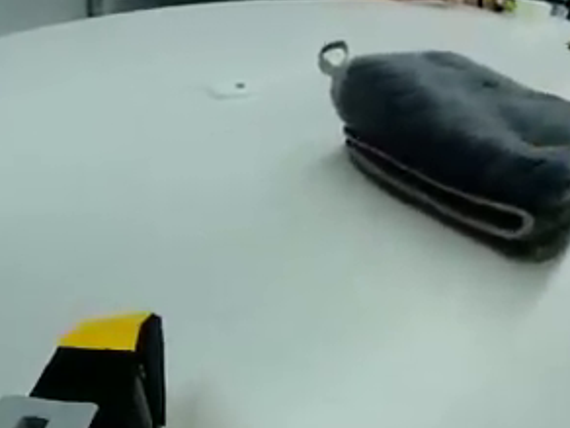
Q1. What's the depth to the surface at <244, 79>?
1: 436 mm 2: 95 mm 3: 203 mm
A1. 1

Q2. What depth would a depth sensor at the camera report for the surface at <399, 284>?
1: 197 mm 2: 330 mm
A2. 1

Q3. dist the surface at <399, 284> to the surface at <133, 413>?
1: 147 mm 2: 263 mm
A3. 1

